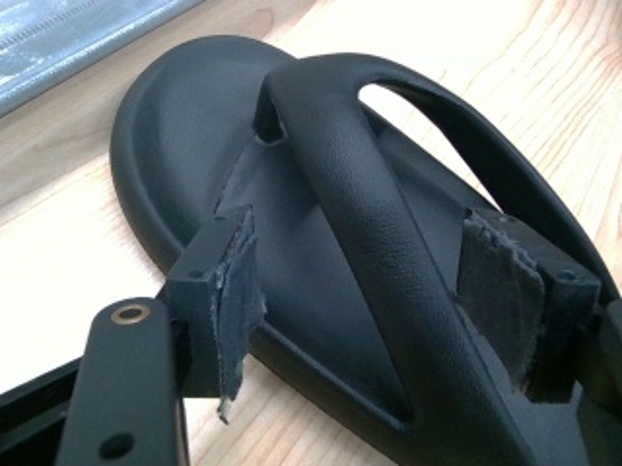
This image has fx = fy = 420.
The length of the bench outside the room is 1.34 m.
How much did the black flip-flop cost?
I can't tell from the photo what the flip-flop cost.
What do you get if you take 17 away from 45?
It's 28.
What is the distance between the camera and the point located at x=372, y=212? Tell me briefly.
Roughly 124 mm.
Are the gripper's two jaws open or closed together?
The gripper's jaws are open, with a wide gap between them.
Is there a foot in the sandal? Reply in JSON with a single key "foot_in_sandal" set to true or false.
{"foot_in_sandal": false}
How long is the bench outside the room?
The bench outside the room is 1.34 m long.
Estimate depth: point x=391, y=148. Tell me briefly.
Approximately 181 mm.
What's the depth of point x=288, y=239 in this frame? Tell me briefly.
Looks like 160 mm.
